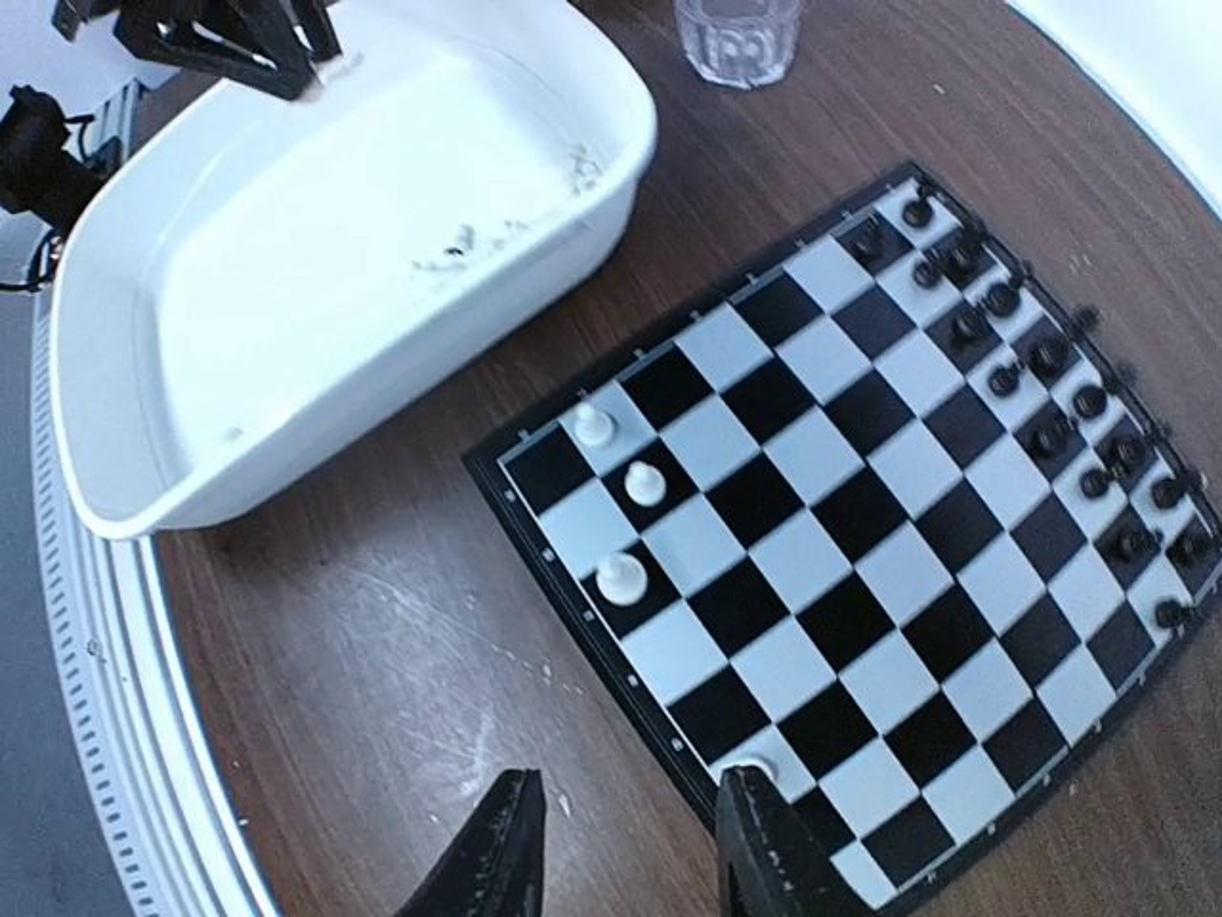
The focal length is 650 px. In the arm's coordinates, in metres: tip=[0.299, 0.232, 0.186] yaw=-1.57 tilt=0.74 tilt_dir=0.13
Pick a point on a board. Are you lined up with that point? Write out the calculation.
Board: at (898, 610)
Where the gripper would land if lowered vertically: (681, 717)
Gap right in the image: about 0.090 m
Gap up in the image: about 0.037 m
Image right, in the arm's axes = (cos(yaw), sin(yaw)) = (cos(-1.57), sin(-1.57)) = (0.001, -1.000)
Image up, in the arm's axes = (-sin(yaw), cos(yaw)) = (1.000, 0.001)
Move = gap right * image right + gap up * image up = 0.090 * (0.001, -1.000) + 0.037 * (1.000, 0.001) = (0.037, -0.090) m
Goal = tip + move = (0.299, 0.232) + (0.037, -0.090) = (0.336, 0.142) m
Length of the move = sqrt(0.037^2 + (-0.090)^2) = 0.097 m
Lined up (within 0.02 m)? 0.097 >= 0.02, so no
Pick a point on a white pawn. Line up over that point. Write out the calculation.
White pawn: at (621, 577)
Where the gripper would land if lowered vertically: (681, 717)
Gap right in the image: about -0.022 m
Gap up in the image: about 0.057 m
Image right, in the arm's axes = (cos(yaw), sin(yaw)) = (cos(-1.57), sin(-1.57)) = (0.001, -1.000)
Image up, in the arm's axes = (-sin(yaw), cos(yaw)) = (1.000, 0.001)
Move = gap right * image right + gap up * image up = -0.022 * (0.001, -1.000) + 0.057 * (1.000, 0.001) = (0.057, 0.022) m
Goal = tip + move = (0.299, 0.232) + (0.057, 0.022) = (0.356, 0.254) m
Length of the move = sqrt(0.057^2 + 0.022^2) = 0.061 m
Lined up already (within 0.02 m)? 0.061 >= 0.02, so no
